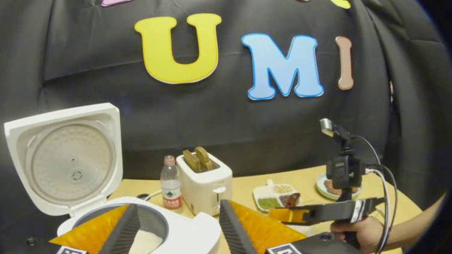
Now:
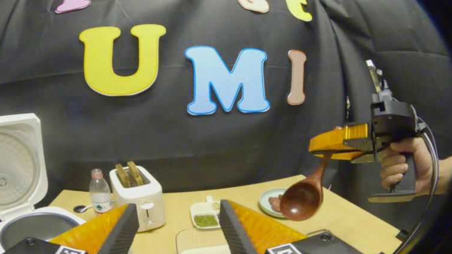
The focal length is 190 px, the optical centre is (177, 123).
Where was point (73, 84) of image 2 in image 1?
[132, 75]
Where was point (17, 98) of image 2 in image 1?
[73, 91]
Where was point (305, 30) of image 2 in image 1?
[346, 17]
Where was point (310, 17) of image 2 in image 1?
[348, 5]
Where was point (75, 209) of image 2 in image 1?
[140, 198]
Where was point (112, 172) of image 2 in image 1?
[179, 159]
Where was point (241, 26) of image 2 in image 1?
[289, 14]
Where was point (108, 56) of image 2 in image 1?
[167, 45]
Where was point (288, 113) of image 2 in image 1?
[340, 98]
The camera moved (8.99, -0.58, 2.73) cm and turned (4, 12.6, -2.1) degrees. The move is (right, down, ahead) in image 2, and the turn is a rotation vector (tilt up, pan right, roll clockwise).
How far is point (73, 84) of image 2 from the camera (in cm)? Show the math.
In image 1: (132, 75)
Lens distortion: too large to triangulate
Depth ≈ 67.3 cm
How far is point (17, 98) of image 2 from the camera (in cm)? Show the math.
In image 1: (73, 91)
Lens distortion: too large to triangulate
Depth ≈ 63.2 cm
